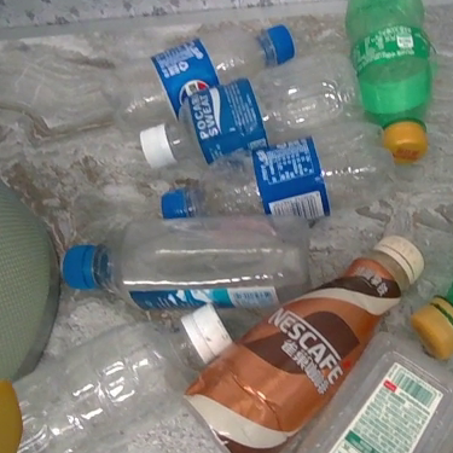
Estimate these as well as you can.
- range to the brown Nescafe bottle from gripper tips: 15.6 centimeters.
